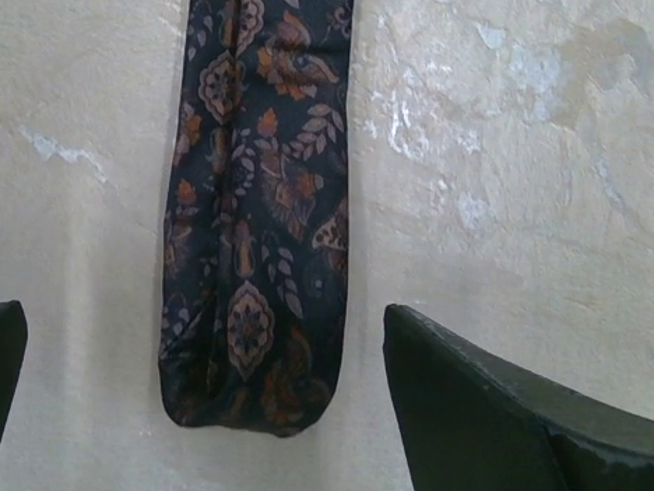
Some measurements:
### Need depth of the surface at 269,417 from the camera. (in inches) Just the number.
6

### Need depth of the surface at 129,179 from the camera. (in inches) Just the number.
7

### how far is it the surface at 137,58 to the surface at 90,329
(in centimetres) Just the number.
8

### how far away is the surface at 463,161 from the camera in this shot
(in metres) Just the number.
0.19

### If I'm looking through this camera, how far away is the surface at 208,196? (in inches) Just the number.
7

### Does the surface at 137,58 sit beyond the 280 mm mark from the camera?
No

